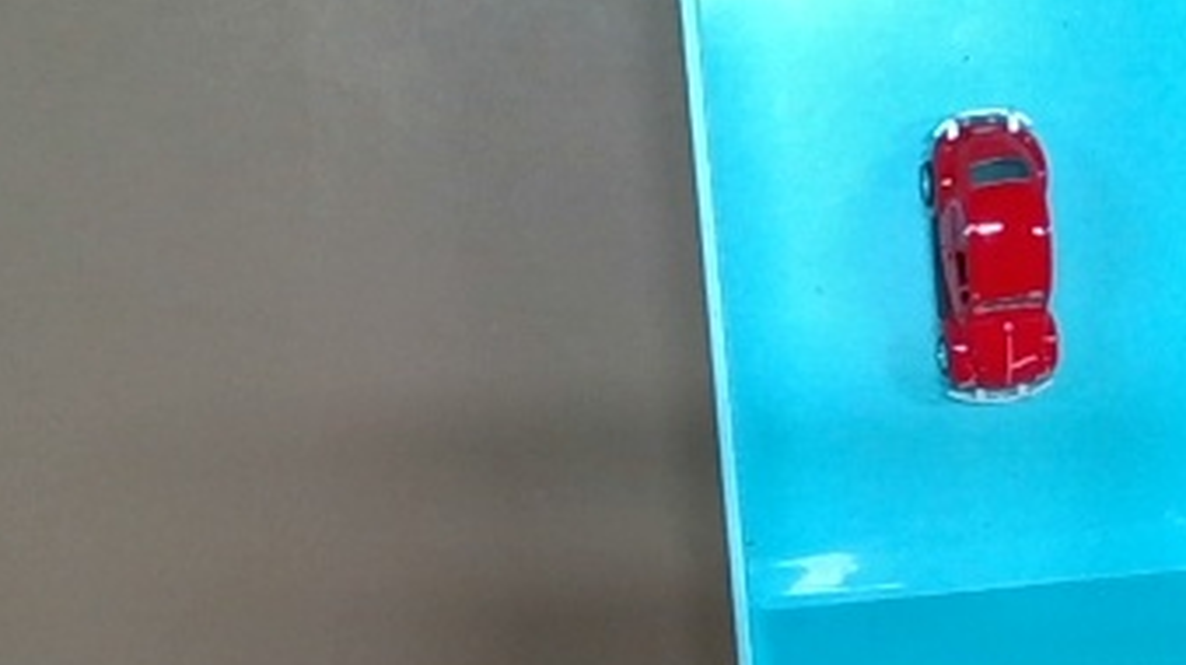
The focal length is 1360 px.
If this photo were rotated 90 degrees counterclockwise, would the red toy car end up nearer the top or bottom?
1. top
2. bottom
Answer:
1
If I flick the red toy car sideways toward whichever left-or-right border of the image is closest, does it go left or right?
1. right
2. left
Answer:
1
